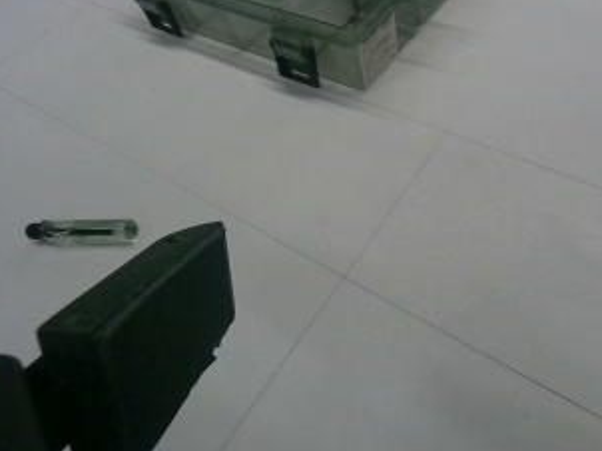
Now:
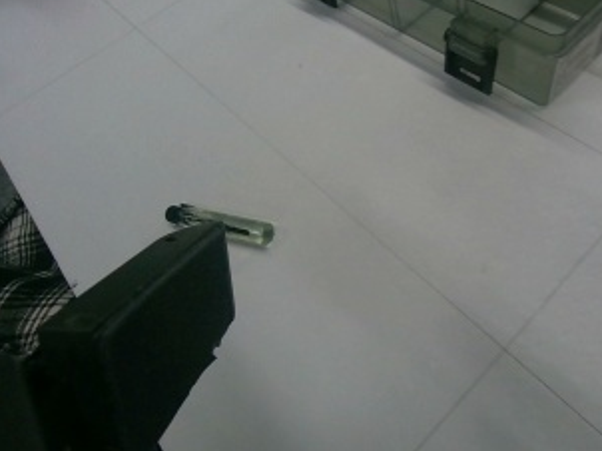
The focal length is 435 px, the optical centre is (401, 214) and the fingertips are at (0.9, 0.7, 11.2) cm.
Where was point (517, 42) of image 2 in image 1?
[330, 42]
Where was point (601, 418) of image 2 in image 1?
[421, 309]
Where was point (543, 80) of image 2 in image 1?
[355, 68]
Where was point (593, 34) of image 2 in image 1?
[387, 28]
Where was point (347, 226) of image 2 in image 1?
[205, 210]
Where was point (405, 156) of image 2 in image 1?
[253, 147]
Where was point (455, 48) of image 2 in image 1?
[281, 53]
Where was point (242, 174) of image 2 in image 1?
[102, 186]
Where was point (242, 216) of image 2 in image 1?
[104, 219]
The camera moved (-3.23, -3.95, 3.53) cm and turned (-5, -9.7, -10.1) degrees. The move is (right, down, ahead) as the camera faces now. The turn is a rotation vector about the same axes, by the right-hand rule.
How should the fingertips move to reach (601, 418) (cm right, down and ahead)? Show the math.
Same point in image 1: (421, 309)
Lens distortion: small
Corrected for the turn = (421, 309) rotated by (5, 9.7, 10.1) degrees = (481, 280)
Parallax in y = 280 - 418 = -138 px
Pixels from centre = 280 - 214 = 66 px
Depth = (focal length × move down - pixels from centre × move ahead) / parallax = (435 × (-3.95) - 66 × 3.53) / (-138) = (-1718.25 - 232.98) / (-138) = -1951.23 / (-138) = 14.1 cm
Right of the camera = (x - centre x) × depth / focal length = (601 - 401) × 14.1 / 435 = 6.5 cm
Down from the camera = (y - centre y) × depth / focal length = (418 - 214) × 14.1 / 435 = 6.6 cm
From the fingertips = (right, down, depth) - fingertips = (6.5, 6.6, 14.1) - (0.9, 0.7, 11.2) = (5.6, 5.9, 2.9) cm
Would closing now pinch that exact spot? no
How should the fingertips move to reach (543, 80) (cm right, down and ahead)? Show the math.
Same point in image 1: (355, 68)
Lens distortion: small
Corrected for the turn = (355, 68) rotated by (5, 9.7, 10.1) degrees = (459, 25)
Parallax in x = 459 - 543 = -84 px
Pixels from centre = 459 - 401 = 58 px
Depth = (focal length × move right - pixels from centre × move ahead) / parallax = (435 × (-3.23) - 58 × 3.53) / (-84) = (-1405.05 - 204.74) / (-84) = -1609.79 / (-84) = 19.2 cm
Right of the camera = (x - centre x) × depth / focal length = (543 - 401) × 19.2 / 435 = 6.3 cm
Down from the camera = (y - centre y) × depth / focal length = (80 - 214) × 19.2 / 435 = -5.9 cm
From the fingertips = (right, down, depth) - fingertips = (6.3, -5.9, 19.2) - (0.9, 0.7, 11.2) = (5.4, -6.6, 8.0) cm
Would closing now pinch that exact spot? no
